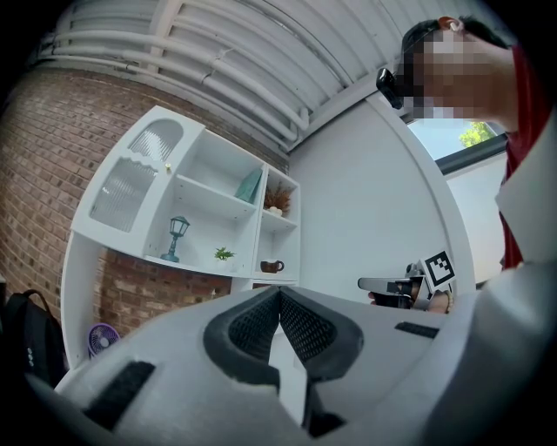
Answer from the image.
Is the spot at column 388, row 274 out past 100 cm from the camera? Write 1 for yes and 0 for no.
0
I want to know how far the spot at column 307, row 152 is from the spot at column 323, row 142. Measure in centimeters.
20.9 cm
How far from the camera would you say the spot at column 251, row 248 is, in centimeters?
56.7 cm
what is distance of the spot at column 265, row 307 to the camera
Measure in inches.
3.4 in
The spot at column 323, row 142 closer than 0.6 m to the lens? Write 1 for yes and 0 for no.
0
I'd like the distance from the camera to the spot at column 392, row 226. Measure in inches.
23.2 in
